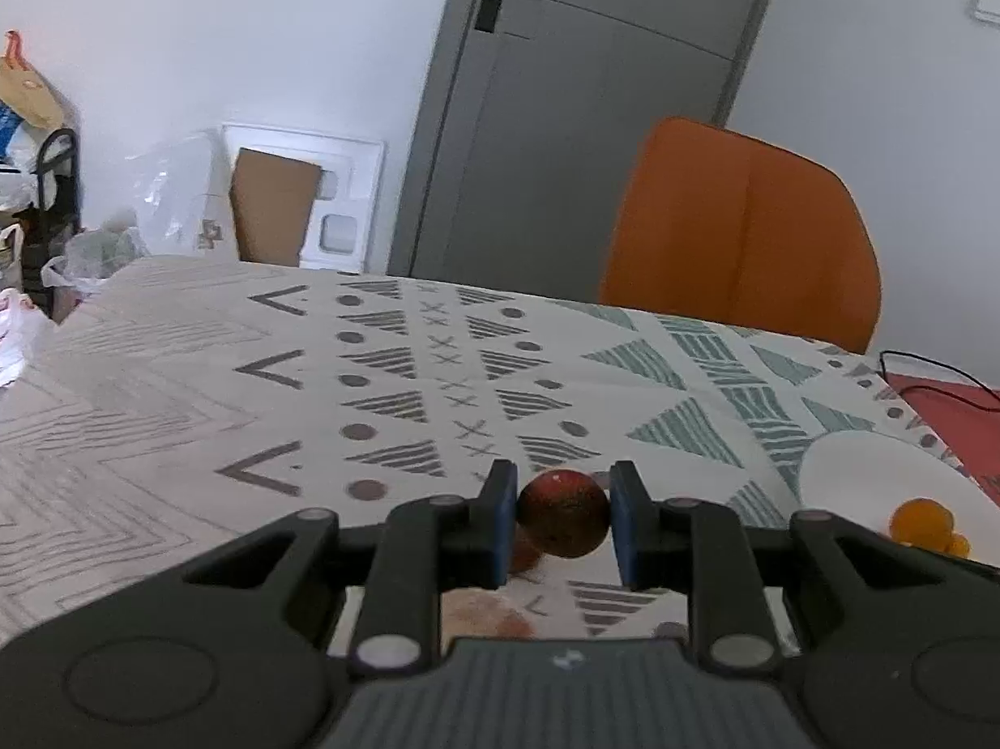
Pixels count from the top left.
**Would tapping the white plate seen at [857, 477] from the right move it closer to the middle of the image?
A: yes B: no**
A: yes

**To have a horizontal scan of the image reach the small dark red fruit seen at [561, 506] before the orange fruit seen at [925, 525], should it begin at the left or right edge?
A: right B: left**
B: left

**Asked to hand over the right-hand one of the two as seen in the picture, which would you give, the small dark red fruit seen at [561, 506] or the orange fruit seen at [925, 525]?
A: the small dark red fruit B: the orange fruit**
B: the orange fruit

